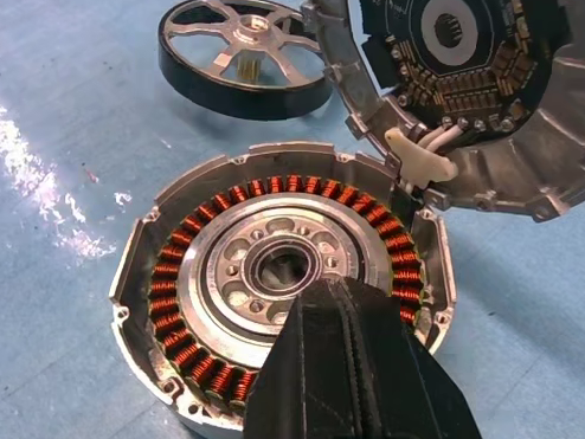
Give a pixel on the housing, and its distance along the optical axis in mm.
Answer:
(263, 276), 140 mm

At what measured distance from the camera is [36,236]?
7.52 inches

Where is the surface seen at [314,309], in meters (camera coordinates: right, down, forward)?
(0.004, 0.016, 0.082)

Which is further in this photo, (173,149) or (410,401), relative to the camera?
(173,149)

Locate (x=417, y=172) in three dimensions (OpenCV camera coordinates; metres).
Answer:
(0.036, -0.013, 0.137)

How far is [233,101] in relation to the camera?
20.3cm

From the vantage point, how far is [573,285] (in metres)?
0.156

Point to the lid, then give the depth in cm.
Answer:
[464,51], 10.9 cm

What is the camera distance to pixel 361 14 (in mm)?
130

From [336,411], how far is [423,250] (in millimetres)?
90

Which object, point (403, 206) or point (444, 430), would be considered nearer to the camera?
point (444, 430)

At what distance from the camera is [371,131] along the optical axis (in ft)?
0.490

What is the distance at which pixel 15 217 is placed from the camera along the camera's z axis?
198 mm

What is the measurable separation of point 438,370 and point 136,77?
0.237m

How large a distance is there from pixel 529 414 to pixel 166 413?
0.107 meters

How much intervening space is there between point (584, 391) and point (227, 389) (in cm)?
10.2

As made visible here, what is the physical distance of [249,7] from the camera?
25.0 cm

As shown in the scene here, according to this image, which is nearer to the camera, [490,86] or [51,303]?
[490,86]

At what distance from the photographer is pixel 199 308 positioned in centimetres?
13.1
